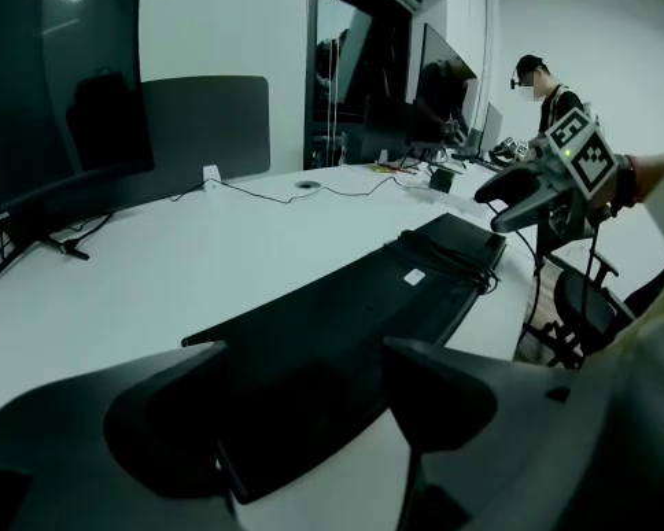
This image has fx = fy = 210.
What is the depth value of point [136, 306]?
approx. 167 millimeters
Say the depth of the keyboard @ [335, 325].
approx. 160 millimeters
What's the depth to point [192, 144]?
approx. 337 millimeters
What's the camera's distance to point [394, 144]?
approx. 754 millimeters
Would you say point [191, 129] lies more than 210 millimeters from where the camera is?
yes
